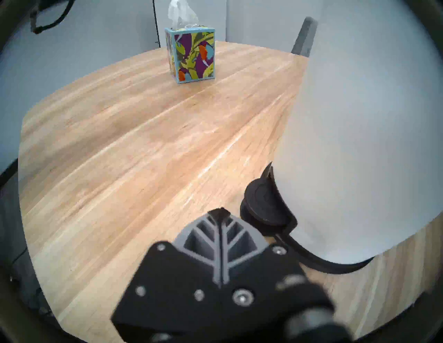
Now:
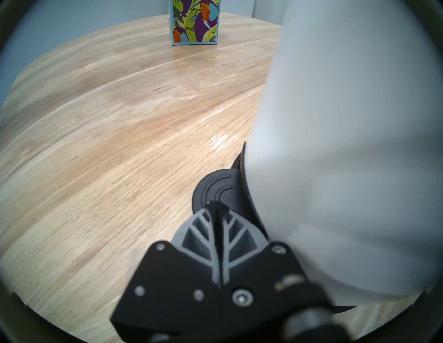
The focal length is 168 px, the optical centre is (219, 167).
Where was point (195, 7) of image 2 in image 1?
[195, 49]
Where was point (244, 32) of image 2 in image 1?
[232, 61]
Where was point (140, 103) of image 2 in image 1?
[177, 140]
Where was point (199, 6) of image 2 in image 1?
[197, 48]
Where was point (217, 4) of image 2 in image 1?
[212, 45]
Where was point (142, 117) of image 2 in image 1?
[184, 151]
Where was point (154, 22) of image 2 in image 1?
[150, 60]
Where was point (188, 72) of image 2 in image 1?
[203, 109]
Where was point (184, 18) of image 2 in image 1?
[186, 60]
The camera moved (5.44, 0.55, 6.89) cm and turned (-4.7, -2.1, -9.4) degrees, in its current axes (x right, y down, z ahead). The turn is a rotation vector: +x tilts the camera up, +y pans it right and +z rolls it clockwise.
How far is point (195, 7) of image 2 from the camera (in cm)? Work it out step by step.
In image 1: (195, 49)
Lens distortion: too large to triangulate
Depth ≈ 29.6 cm
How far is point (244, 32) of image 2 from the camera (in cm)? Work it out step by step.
In image 1: (232, 61)
Lens distortion: too large to triangulate
Depth ≈ 47.6 cm
